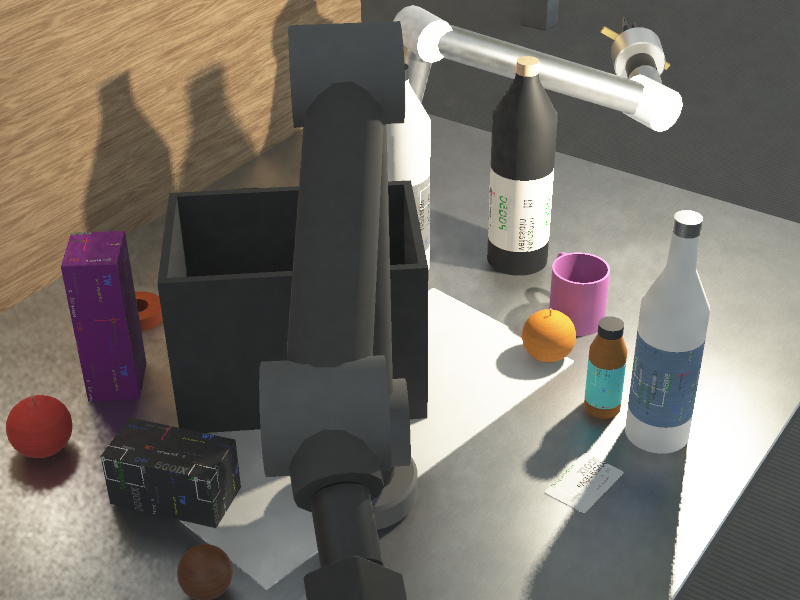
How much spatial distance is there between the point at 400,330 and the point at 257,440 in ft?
0.729

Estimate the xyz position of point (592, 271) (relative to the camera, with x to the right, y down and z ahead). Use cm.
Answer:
(26.0, -3.9, 164.2)

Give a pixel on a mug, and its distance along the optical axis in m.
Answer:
(580, 296), 1.586 m

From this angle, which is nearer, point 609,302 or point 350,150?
point 350,150

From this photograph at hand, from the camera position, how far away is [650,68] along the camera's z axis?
1881 mm

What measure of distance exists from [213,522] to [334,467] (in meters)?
0.438

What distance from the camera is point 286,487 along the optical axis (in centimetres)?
138.8

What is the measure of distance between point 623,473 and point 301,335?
55.7 cm

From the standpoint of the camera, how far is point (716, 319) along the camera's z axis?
1650 millimetres

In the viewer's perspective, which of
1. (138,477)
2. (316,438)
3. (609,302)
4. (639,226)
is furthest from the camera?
(639,226)

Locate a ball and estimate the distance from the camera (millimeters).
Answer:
(204,572), 1222 millimeters

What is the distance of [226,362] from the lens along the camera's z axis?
4.620 feet

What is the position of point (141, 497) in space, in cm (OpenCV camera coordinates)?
(-28.6, 21.8, 134.4)

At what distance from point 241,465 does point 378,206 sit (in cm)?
47.6

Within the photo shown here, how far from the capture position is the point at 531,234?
1705 mm

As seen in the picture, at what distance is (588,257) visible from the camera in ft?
5.361

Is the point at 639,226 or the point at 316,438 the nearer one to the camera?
the point at 316,438

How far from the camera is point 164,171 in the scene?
186.4 centimetres

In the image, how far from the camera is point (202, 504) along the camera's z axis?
1.319 m
